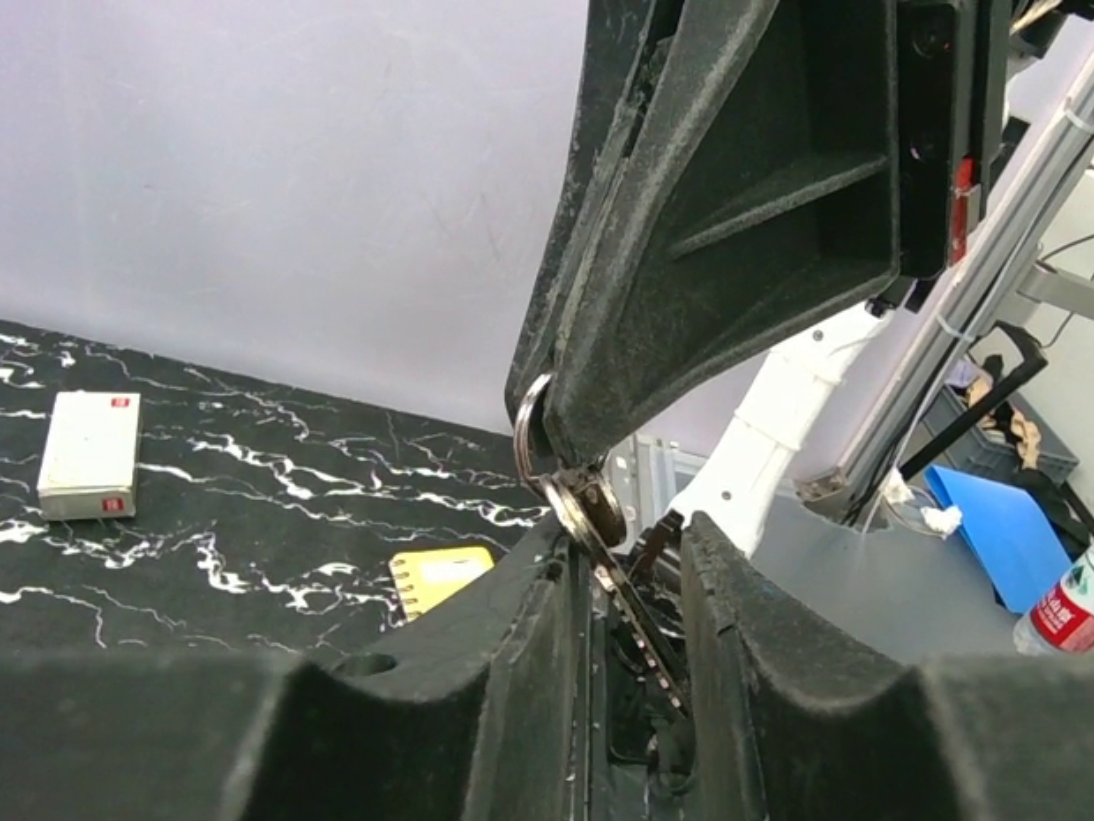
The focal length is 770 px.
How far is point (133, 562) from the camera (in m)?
0.536
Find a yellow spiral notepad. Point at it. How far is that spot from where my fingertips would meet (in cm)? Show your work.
Where the fingertips would meet: pixel (628, 522), depth ≈ 14.9 cm
Yellow spiral notepad: pixel (433, 572), depth ≈ 60.3 cm
Ahead = object depth - fingertip depth = 60.3 - 14.9 = 45.4 cm
Right of the fingertips ≈ -16.2 cm
Down from the fingertips ≈ 9.4 cm
Straight-line distance = sqrt(ahead^2 + right^2 + down^2) = sqrt(45.4^2 + (-16.2)^2 + 9.4^2) = 49.1 cm
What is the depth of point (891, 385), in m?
0.812
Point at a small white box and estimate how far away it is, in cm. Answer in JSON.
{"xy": [85, 484], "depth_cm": 53.4}
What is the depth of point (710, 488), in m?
0.519
